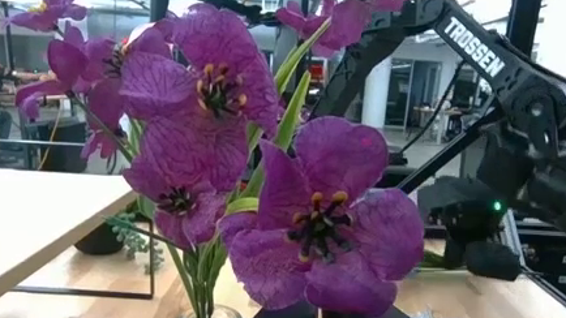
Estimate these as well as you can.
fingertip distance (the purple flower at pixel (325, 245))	2.5 cm
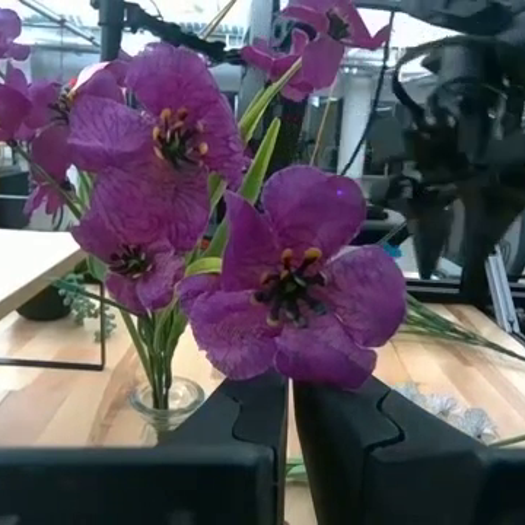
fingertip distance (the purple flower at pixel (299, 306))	2.5 cm
